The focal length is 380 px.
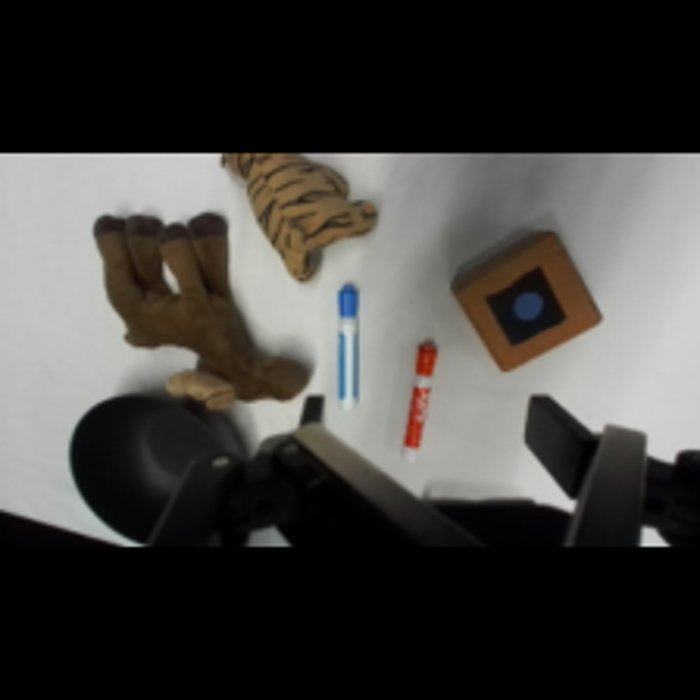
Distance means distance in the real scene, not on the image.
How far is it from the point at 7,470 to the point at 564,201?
0.692 m

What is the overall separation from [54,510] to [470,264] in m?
0.586

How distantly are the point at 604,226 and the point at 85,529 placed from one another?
0.673 meters

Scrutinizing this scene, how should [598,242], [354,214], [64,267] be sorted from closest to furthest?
[354,214] → [598,242] → [64,267]

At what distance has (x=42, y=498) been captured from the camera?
485 millimetres

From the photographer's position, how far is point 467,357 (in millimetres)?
363

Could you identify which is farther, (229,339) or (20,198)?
(20,198)

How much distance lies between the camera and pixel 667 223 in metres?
0.312

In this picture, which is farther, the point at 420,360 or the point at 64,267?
the point at 64,267

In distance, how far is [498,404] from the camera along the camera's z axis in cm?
37.2

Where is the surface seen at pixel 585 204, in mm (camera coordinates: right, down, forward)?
(196, -126, 316)

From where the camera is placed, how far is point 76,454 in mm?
381

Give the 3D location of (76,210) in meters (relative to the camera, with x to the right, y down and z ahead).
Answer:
(-0.271, -0.143, 0.373)

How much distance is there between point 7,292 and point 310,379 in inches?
13.48

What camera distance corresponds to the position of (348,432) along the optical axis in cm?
40.2

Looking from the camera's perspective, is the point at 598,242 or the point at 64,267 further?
the point at 64,267

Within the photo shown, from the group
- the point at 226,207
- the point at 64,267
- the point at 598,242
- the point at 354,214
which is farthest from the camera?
the point at 64,267

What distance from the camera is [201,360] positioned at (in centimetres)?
36.2

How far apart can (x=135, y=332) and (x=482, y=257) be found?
327 mm

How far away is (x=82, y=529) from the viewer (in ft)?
1.610

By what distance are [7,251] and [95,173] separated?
13.6cm

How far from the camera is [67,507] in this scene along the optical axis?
19.04 inches

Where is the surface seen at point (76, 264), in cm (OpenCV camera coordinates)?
(-28.3, -9.4, 38.9)
